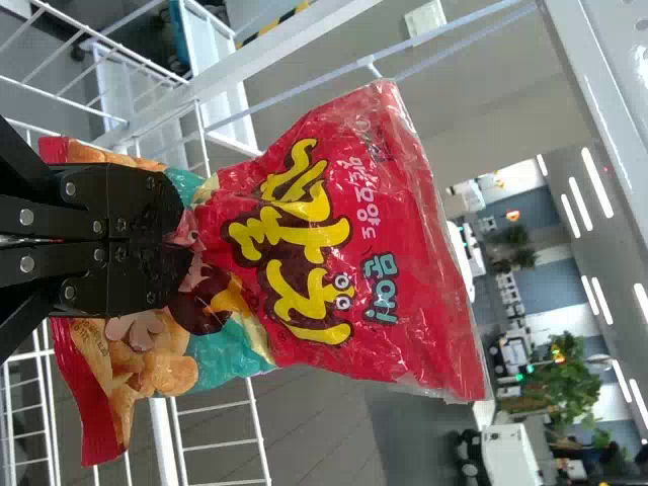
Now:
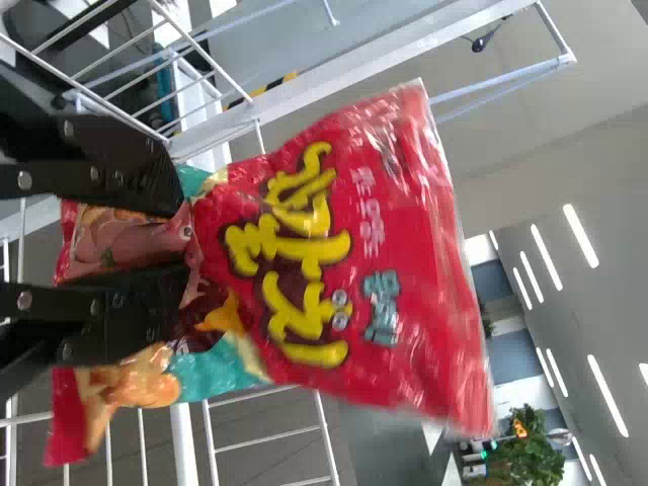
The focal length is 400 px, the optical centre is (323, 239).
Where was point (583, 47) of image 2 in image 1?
out of view
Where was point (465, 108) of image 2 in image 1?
[481, 33]
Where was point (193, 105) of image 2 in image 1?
[206, 47]
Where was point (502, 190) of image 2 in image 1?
[527, 119]
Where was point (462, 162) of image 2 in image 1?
[479, 92]
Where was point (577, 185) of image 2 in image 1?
hidden
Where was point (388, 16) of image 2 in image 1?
out of view
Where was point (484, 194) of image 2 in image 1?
[507, 125]
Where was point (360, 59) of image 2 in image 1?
[273, 37]
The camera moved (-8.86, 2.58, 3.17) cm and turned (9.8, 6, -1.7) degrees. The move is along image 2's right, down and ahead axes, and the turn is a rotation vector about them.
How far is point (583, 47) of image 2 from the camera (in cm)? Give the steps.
Match in image 1: out of view, so can't triangulate
Depth ≈ 120.1 cm
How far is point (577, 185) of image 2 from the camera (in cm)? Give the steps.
Match in image 1: hidden, so can't triangulate
Depth ≈ 156.6 cm
